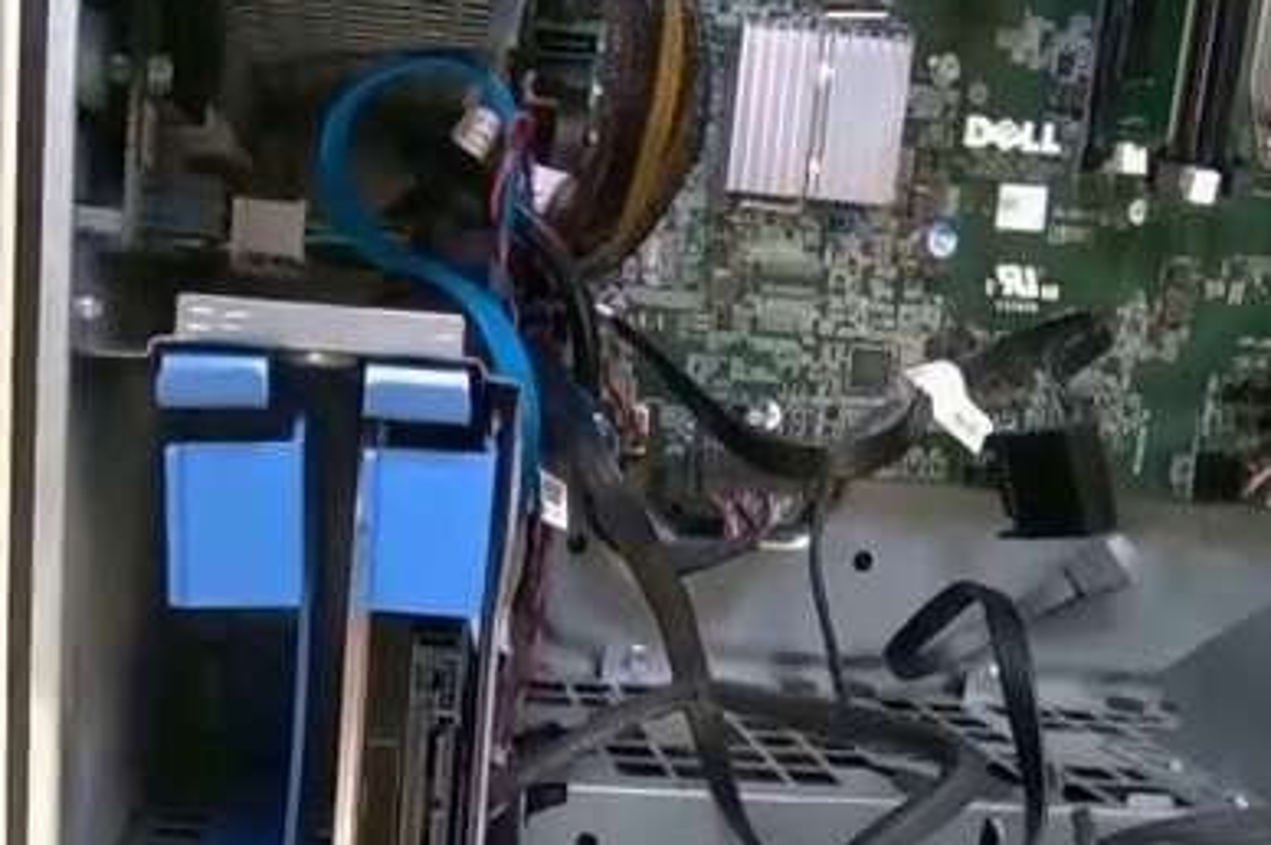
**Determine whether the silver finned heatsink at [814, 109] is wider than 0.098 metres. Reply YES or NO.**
NO

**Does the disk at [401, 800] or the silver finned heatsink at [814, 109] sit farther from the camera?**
silver finned heatsink

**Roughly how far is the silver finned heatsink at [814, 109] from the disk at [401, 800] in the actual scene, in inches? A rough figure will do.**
8

